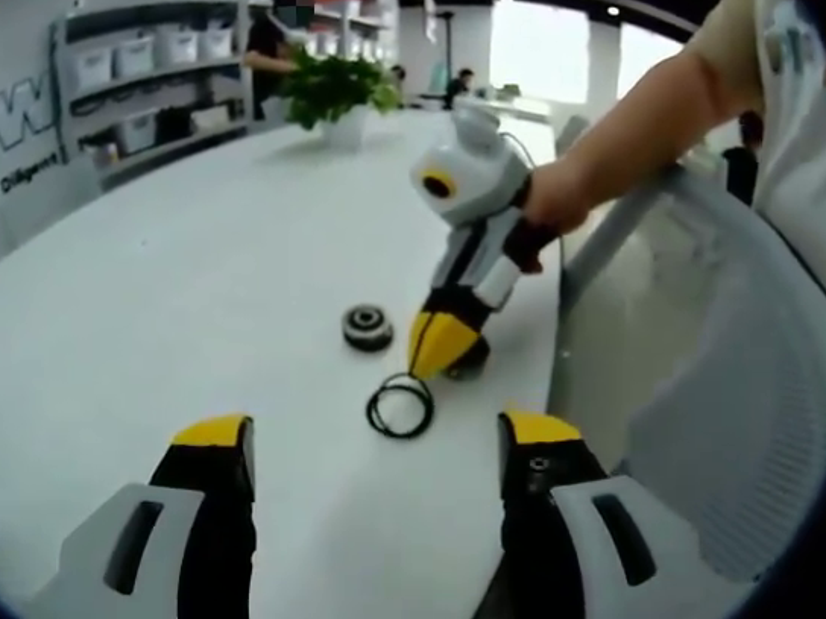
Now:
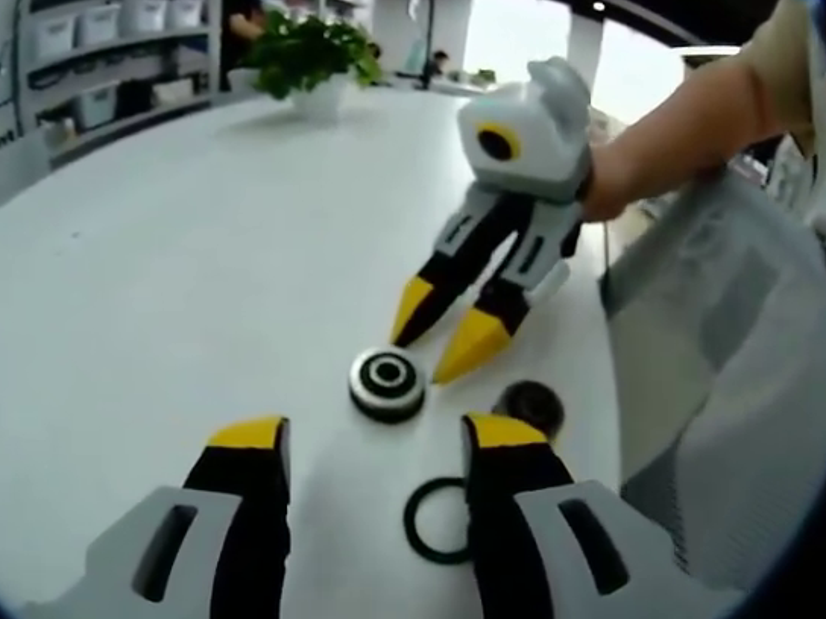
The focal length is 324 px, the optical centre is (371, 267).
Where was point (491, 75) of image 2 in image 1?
[515, 88]
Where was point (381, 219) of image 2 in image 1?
[383, 229]
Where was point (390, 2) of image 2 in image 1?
[413, 22]
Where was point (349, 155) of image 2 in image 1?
[366, 179]
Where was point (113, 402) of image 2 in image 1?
[181, 347]
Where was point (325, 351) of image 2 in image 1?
[329, 313]
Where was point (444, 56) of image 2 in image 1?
[469, 73]
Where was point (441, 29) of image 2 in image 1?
[462, 48]
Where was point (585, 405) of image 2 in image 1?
[519, 358]
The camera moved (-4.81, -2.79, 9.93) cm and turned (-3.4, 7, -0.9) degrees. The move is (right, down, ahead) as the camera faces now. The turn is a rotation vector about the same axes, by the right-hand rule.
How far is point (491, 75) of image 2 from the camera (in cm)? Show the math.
Same point in image 1: (515, 88)
Lens distortion: too large to triangulate
Depth by eye: about 359.0 cm
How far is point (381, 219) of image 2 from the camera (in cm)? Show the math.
Same point in image 1: (383, 229)
Lens distortion: small
With the camera's turn undone = (383, 229) rotated by (3.4, -7, 0.9) degrees = (344, 209)
Disparity in x = 344 - 381 = -37 px
Pixels from centre = 344 - 371 = -27 px
Depth = (focal length * move right - pixels from centre * move ahead) / disparity = (324 * (-4.81) - (-27) * 9.93) / (-37) = (-1558.44 - (-268.11)) / (-37) = -1290.33 / (-37) = 34.9 cm
